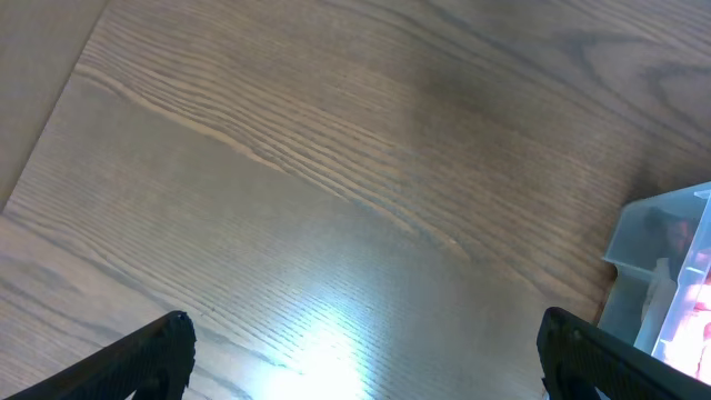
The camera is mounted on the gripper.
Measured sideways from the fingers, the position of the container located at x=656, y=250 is 0.245 m to the right.
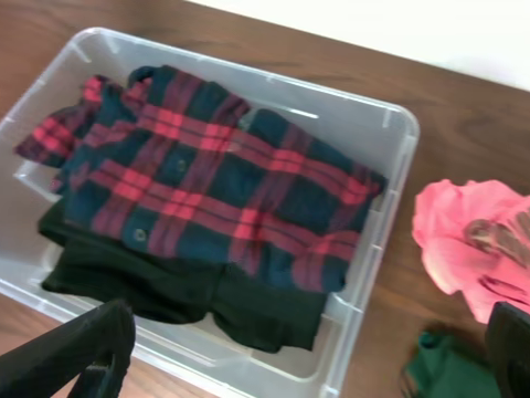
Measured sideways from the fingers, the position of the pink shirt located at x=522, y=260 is 0.207 m to the right.
